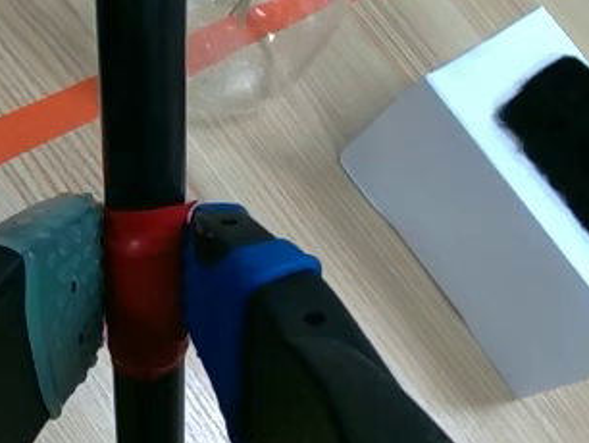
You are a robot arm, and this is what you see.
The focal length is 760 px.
Prompt: Depth estimate for pixel (x=301, y=345), please.
Response: 8.2 cm.

Prompt: Order pixel (x=264, y=287) and pixel (x=345, y=260) by distance to the camera: which is closest?
Response: Pixel (x=264, y=287).

Prompt: Give an estimate of the distance between pixel (x=264, y=287) and pixel (x=233, y=357).
Response: 1.3 cm.

Prompt: For this image, determine the depth of pixel (x=330, y=434).
Response: 7.1 cm.

Prompt: Does pixel (x=316, y=0) or pixel (x=233, y=357) sit farther from the camera?
Response: Pixel (x=316, y=0).

Prompt: the depth at pixel (x=116, y=259)?
Response: 11.4 cm.

Prompt: Can you measure pixel (x=316, y=0) to pixel (x=116, y=259)?
Response: 24.5 cm.

